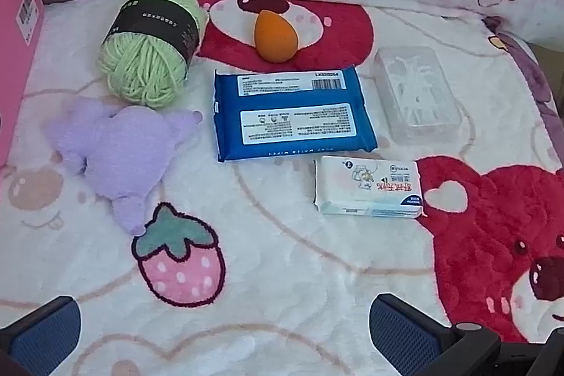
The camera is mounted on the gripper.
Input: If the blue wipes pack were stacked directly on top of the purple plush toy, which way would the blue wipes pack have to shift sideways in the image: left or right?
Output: Left.
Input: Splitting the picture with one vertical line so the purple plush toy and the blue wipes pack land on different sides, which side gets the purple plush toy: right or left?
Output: Left.
